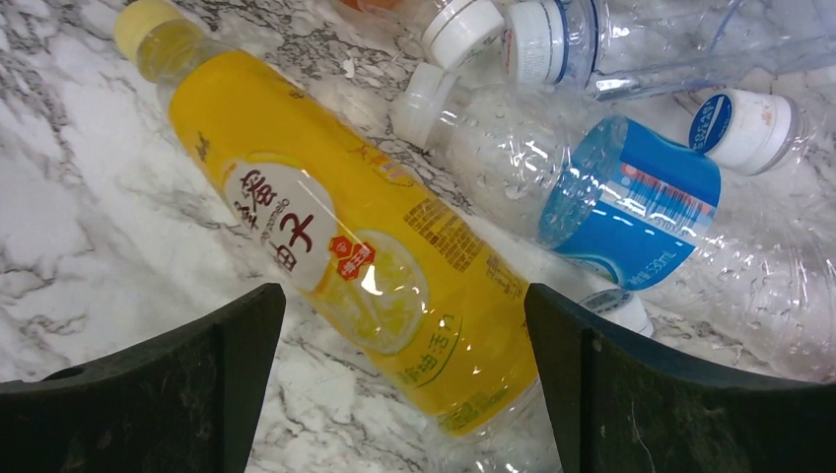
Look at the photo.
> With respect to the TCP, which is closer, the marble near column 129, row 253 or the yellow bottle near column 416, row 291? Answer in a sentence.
Pretty sure it's the yellow bottle.
